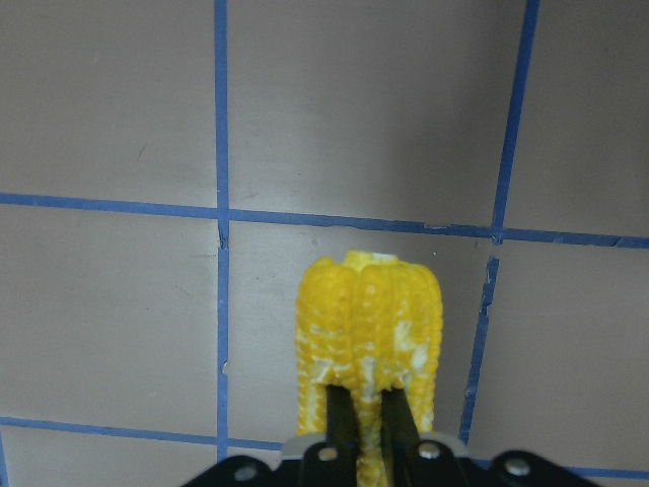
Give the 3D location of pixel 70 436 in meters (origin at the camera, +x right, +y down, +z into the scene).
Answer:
(-0.266, 0.198, 0.486)

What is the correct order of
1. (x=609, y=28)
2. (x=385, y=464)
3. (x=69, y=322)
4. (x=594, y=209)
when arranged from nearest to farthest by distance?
(x=385, y=464)
(x=609, y=28)
(x=594, y=209)
(x=69, y=322)

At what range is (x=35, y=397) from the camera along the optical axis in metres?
0.474

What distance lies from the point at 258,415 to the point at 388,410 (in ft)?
1.183

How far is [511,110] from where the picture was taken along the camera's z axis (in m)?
0.377

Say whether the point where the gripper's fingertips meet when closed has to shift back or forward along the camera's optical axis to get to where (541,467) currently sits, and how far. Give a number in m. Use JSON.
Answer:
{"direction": "back", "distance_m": 0.055}

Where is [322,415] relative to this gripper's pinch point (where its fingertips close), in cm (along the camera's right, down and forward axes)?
(-1.4, -0.2, -0.6)

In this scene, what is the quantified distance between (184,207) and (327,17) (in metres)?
0.196

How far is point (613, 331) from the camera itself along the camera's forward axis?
42.5cm

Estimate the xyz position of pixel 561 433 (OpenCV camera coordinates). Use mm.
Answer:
(228, 184, 457)

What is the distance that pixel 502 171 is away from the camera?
1.283ft

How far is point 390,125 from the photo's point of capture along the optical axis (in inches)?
15.16

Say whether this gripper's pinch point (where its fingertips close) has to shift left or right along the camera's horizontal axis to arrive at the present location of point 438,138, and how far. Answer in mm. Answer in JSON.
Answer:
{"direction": "right", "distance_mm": 79}

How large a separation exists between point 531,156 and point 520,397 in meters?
0.227

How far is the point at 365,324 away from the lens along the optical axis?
0.144 meters

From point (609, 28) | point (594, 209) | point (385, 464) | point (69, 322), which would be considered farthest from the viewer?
point (69, 322)

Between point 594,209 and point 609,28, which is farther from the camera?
point 594,209

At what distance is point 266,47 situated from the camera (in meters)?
0.373

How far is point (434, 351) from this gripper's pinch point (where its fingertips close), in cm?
3.3

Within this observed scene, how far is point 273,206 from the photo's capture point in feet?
1.340

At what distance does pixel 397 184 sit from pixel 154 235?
0.718ft

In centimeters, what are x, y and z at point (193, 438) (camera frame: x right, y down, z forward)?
(-13.7, 19.7, 47.9)

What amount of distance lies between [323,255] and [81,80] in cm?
24.8

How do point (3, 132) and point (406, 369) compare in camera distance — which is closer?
point (406, 369)

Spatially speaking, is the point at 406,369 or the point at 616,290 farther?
the point at 616,290

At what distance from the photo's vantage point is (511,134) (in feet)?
1.255

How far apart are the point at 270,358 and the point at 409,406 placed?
32.5 cm
